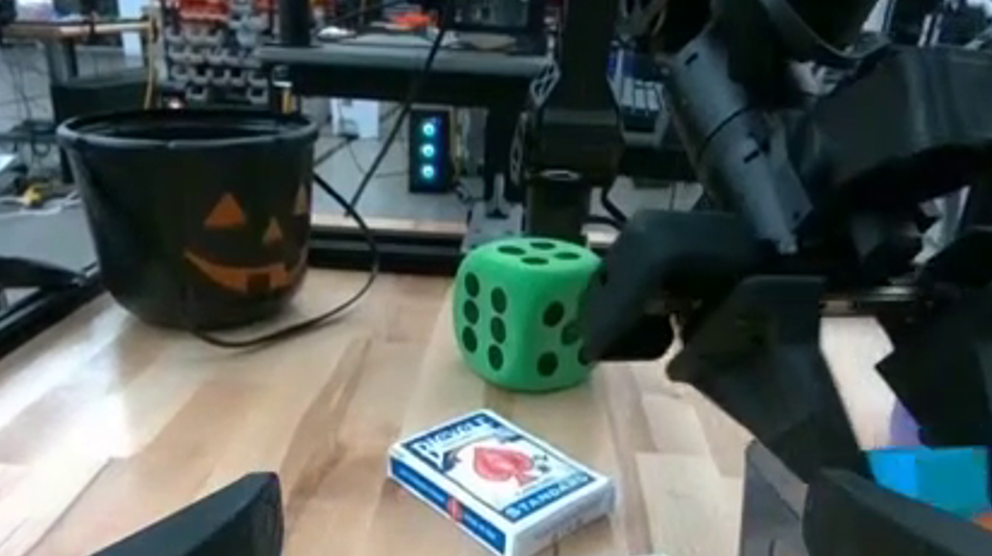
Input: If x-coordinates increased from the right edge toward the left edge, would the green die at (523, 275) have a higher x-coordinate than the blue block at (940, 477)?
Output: yes
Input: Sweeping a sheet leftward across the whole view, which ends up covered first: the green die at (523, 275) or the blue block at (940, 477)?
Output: the blue block
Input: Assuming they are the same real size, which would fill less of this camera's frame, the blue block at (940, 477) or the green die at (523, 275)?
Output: the green die
